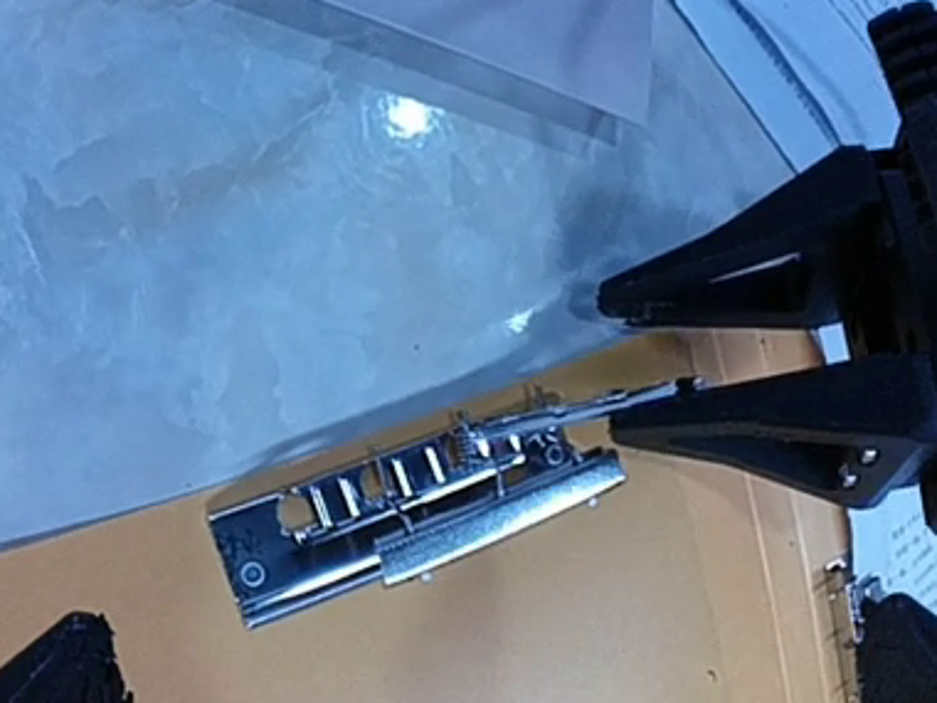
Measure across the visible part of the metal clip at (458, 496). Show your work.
True size ≈ 2.9 cm
Endpoints: (434, 436), (479, 548)
Size in pixels = sqrt((479 - 434)^2 + (548 - 436)^2) = 121 px
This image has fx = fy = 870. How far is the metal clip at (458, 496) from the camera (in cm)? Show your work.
Distance = focal length * true size / size in pixels = 870 * 2.9 / 121 = 20.9 cm
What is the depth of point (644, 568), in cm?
23.7
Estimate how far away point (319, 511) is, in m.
0.192
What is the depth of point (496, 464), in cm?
20.2
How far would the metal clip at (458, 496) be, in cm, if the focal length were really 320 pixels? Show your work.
Distance = focal length * true size / size in pixels = 320 * 2.9 / 121 = 7.7 cm
